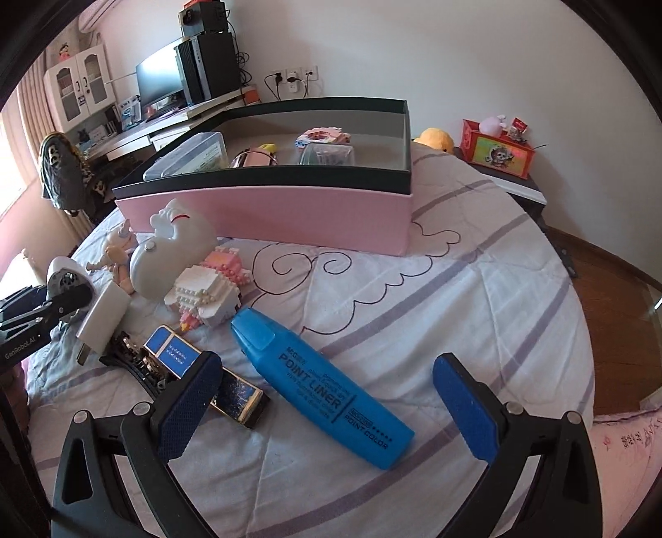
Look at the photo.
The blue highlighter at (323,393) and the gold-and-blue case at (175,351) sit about three inches from each other.
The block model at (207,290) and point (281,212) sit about three inches from each other.
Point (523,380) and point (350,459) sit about four inches from each other.
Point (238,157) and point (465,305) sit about eight inches from each other.
